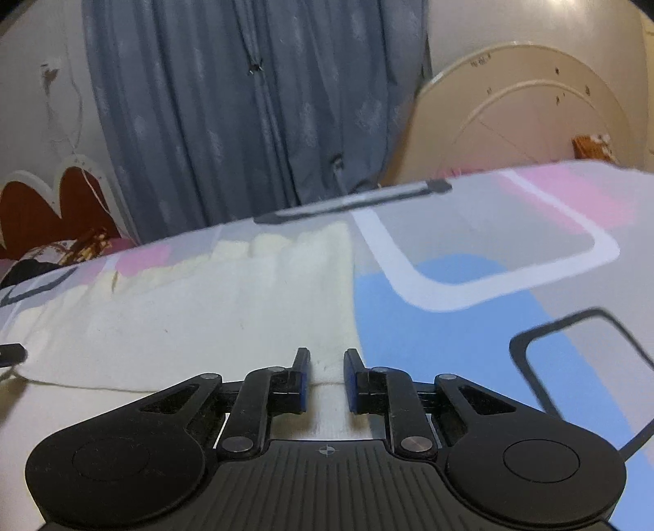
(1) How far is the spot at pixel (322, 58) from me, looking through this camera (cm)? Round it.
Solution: 85 cm
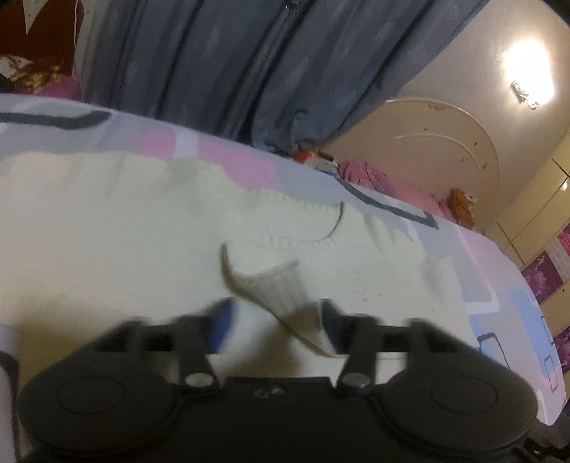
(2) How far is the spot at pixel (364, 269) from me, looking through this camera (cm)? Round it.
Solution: 24 cm
